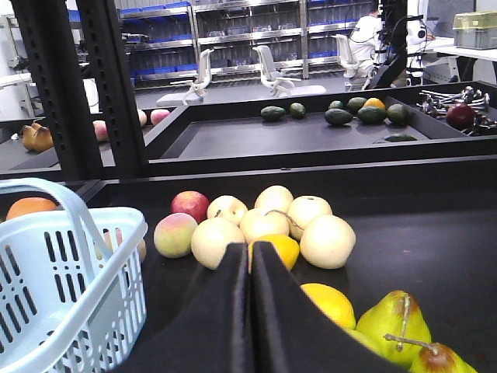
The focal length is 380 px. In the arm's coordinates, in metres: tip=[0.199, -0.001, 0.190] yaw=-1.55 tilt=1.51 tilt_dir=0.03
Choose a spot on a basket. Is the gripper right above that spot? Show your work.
Basket: pixel (73, 312)
Going straight down, the gripper lands: below the image
Offset right in the image ≈ -0.149 m
Offset up in the image ≈ 0.146 m
Image right, in the arm's axes = (cos(yaw), sin(yaw)) = (cos(-1.55), sin(-1.55)) = (0.021, -1.000)
Image up, in the arm's axes = (-sin(yaw), cos(yaw)) = (1.000, 0.021)
Move = offset right × image right + offset up × image up = -0.149 × (0.021, -1.000) + 0.146 × (1.000, 0.021) = (0.143, 0.152) m
New position = tip + move = (0.199, -0.001) + (0.143, 0.152) = (0.342, 0.151) m
Length of the move = √(0.143² + 0.152²) = 0.209 m
Lined up (within 0.02 m)? 0.209 ≥ 0.02, so no
